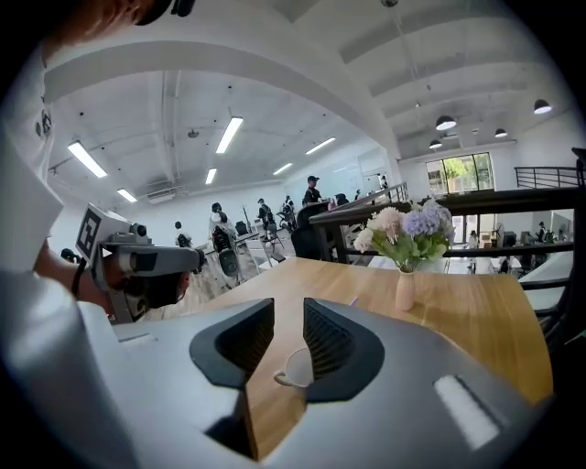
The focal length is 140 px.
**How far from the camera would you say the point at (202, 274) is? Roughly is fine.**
360 centimetres from the camera.

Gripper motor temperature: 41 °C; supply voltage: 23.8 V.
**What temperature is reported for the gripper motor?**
41 °C.

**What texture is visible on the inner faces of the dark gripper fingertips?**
Fine parallel ridges.

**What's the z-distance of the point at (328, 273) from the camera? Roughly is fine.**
About 67 centimetres from the camera.

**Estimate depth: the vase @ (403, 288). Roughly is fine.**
It's about 30 centimetres away.

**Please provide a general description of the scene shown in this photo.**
A gripper with dark fingertips is positioned over a wooden table that holds a vase of pale and purple flowers. Behind it is a large, white-walled room with a high ceiling, where several people and pieces of equipment can be seen. Another handheld or mounted device is visible on the left side.

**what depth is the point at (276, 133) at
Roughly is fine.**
I'd estimate 394 centimetres.

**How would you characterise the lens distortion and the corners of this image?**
The image shows strong wide-angle distortion, and its corners are darkened to black.

